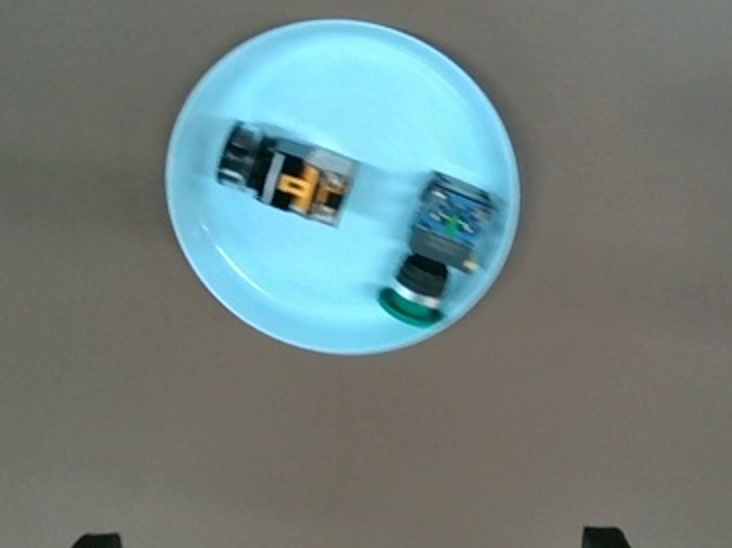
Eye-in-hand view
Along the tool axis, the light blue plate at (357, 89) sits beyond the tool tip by 251 mm.
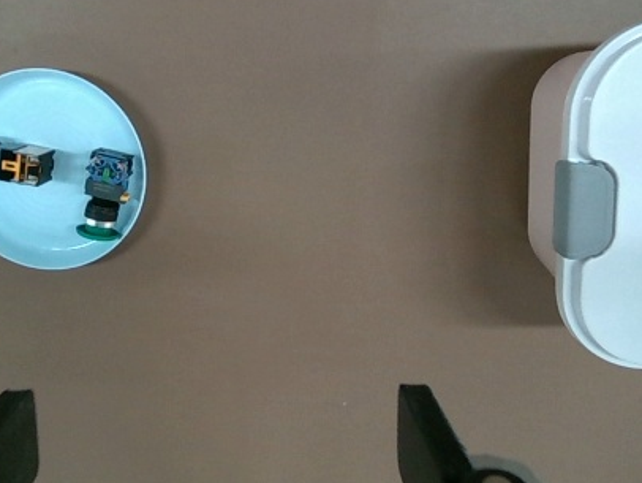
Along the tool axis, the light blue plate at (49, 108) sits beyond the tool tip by 396 mm.
